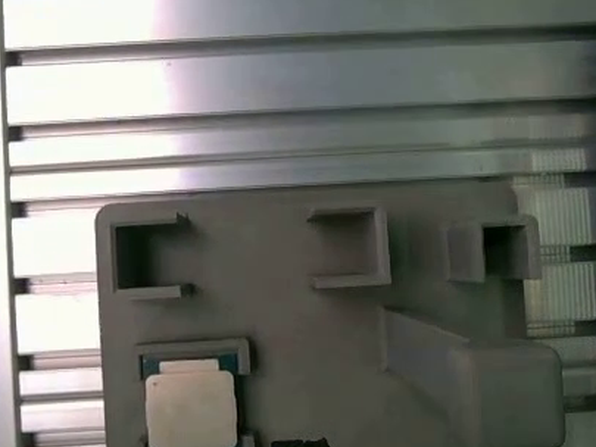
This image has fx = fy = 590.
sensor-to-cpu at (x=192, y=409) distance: 28 cm
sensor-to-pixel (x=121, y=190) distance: 30 cm
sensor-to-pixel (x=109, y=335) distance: 29 cm
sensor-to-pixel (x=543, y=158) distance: 32 cm
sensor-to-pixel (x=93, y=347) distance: 30 cm
